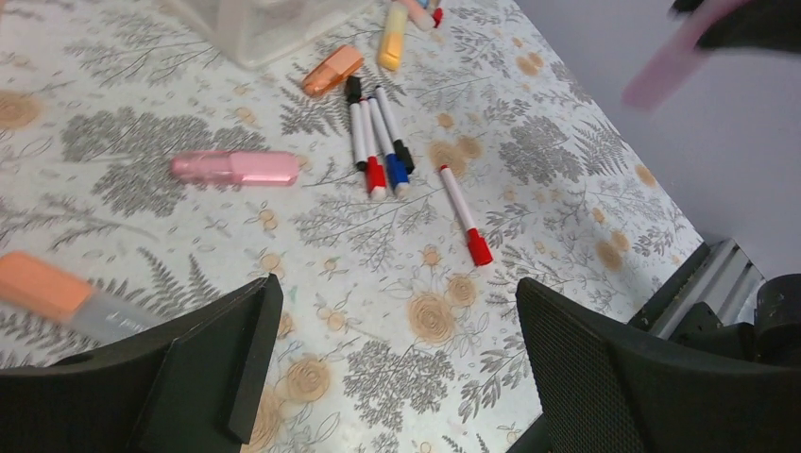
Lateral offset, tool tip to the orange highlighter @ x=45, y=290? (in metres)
Around 0.176 metres left.
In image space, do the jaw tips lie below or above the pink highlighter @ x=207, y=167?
In the picture, the jaw tips are below the pink highlighter @ x=207, y=167.
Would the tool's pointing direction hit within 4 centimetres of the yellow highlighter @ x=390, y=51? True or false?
False
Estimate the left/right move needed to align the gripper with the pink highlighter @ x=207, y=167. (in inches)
That's 5.2 inches left.
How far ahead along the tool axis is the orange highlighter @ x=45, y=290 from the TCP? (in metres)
That'd be 0.025 metres.
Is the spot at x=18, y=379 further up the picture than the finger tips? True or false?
False.
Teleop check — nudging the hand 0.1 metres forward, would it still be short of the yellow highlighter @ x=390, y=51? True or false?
True
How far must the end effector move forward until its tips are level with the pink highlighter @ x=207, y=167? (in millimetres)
130 millimetres forward.
